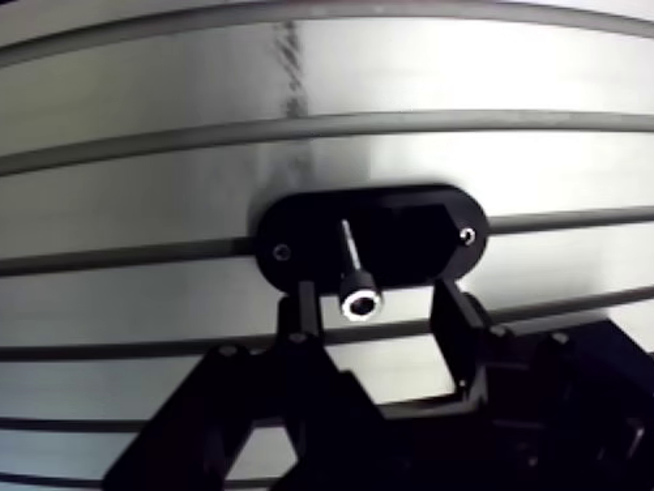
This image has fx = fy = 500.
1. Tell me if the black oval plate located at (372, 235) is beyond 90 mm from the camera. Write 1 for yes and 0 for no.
1
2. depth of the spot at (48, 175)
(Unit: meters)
It's roughly 0.197 m from the lens.
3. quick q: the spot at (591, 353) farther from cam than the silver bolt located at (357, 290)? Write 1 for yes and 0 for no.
1
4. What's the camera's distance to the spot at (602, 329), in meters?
Somewhere near 0.250 m.
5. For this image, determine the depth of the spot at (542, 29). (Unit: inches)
Depth: 7.8 in.
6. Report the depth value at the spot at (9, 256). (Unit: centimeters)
It's roughly 20.7 cm from the lens.
